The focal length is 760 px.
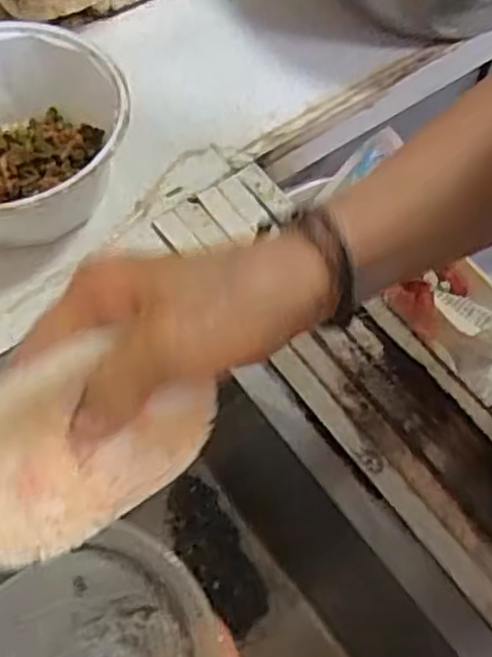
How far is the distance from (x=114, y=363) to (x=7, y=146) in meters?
0.338

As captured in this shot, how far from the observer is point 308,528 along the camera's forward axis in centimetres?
70.4

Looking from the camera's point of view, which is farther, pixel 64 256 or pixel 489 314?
pixel 489 314

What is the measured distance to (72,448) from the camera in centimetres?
29.7

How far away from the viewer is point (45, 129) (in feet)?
1.834

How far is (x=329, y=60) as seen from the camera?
0.638 metres

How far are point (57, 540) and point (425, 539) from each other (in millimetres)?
232

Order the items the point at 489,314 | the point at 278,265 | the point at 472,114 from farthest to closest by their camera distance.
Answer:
the point at 489,314, the point at 472,114, the point at 278,265

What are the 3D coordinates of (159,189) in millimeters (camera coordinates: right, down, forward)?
(-65, -105, 574)

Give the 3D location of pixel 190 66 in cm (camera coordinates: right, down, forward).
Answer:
(-4.7, -22.1, 63.8)

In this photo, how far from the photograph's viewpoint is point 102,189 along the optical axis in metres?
0.572

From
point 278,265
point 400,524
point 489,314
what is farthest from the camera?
point 489,314

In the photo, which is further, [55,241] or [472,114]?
[55,241]

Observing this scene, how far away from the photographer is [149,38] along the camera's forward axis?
0.657 meters

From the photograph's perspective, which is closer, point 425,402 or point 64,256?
point 425,402

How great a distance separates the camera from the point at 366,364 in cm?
49.9

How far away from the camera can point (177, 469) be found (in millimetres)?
316

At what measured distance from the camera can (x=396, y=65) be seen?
2.064ft

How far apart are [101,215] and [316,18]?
27.3 centimetres

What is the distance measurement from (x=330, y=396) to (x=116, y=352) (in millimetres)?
236

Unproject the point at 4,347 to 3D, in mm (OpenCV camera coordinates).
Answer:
(-160, 12, 512)

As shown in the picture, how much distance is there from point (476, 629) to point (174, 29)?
1.723 feet

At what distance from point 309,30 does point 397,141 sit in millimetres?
124
